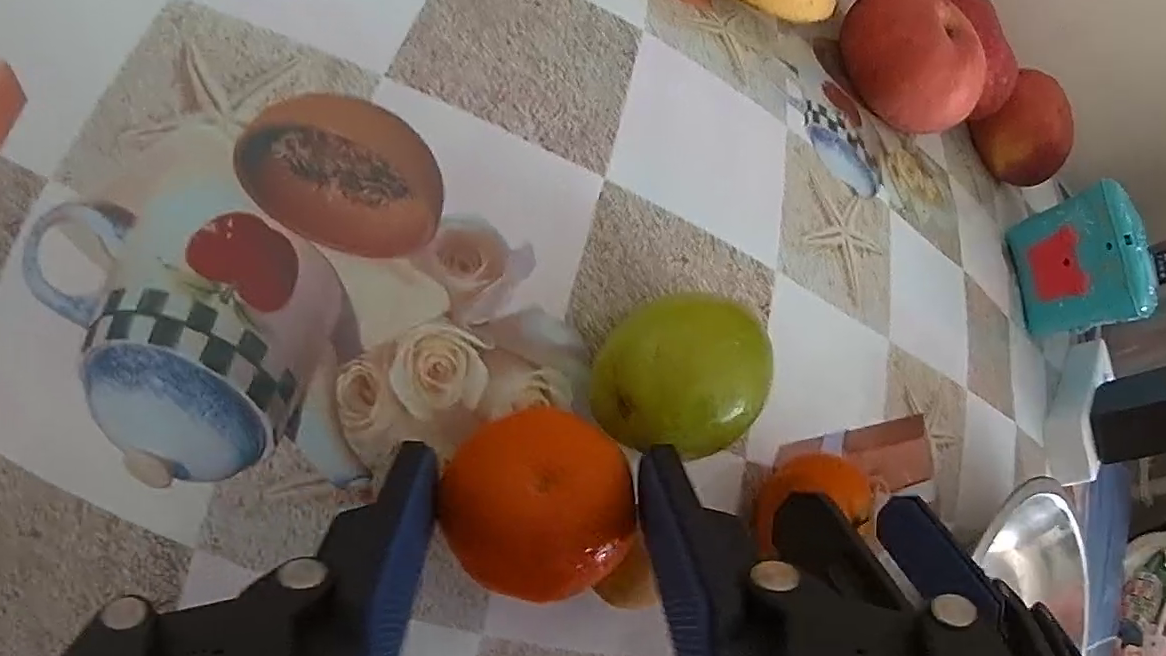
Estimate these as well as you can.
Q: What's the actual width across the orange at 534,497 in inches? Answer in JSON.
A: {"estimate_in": 1.5}
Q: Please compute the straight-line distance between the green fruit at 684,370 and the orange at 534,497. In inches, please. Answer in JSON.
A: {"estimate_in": 1.7}
